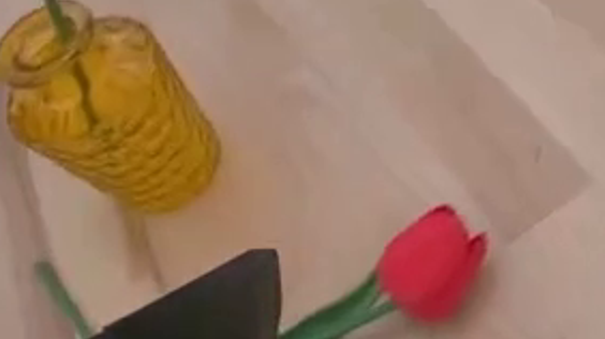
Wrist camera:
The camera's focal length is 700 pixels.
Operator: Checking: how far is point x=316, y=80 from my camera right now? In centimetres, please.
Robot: 37.6 centimeters
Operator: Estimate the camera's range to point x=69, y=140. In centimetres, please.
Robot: 31.7 centimeters
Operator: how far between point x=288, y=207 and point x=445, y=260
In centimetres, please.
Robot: 9.9 centimeters
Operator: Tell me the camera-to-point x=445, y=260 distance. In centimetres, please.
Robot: 26.5 centimeters
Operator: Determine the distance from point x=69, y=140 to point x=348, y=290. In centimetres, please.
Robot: 13.6 centimeters
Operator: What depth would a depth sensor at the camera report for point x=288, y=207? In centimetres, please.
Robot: 34.1 centimeters
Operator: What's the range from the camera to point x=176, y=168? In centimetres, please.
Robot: 34.5 centimeters
